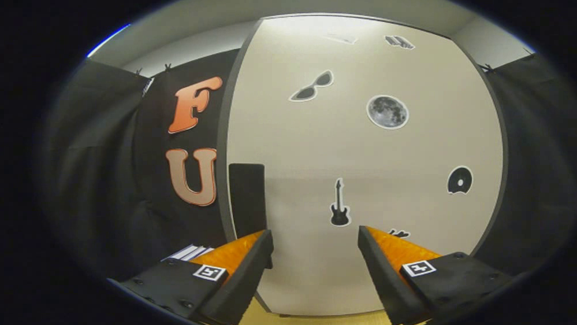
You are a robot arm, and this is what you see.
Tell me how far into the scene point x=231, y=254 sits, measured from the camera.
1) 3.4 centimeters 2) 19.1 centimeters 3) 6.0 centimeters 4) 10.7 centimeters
4)
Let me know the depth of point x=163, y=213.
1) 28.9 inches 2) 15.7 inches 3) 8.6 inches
1)
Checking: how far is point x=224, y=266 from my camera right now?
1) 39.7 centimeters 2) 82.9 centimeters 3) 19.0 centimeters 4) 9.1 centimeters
4)
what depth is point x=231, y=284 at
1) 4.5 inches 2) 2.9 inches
2)
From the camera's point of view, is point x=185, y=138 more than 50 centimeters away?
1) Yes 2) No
1)
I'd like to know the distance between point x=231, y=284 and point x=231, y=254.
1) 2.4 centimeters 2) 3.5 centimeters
2)
